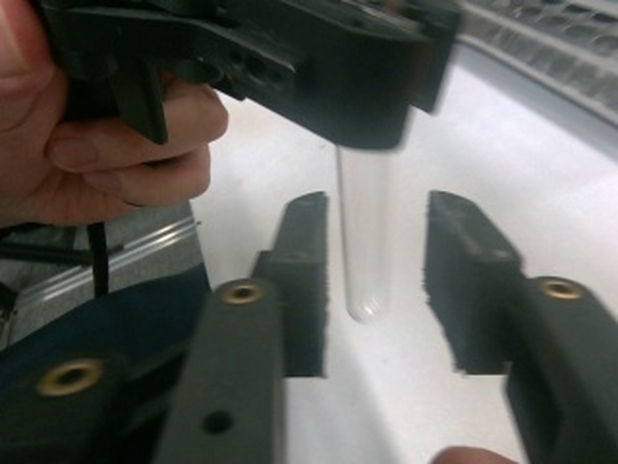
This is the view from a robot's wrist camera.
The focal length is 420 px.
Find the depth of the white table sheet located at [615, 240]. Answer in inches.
About 8 inches.

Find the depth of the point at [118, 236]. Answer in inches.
About 53 inches.

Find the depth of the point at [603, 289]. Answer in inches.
About 7 inches.

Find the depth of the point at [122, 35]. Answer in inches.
About 4 inches.

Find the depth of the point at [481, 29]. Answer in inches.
About 13 inches.

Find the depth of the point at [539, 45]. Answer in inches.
About 11 inches.

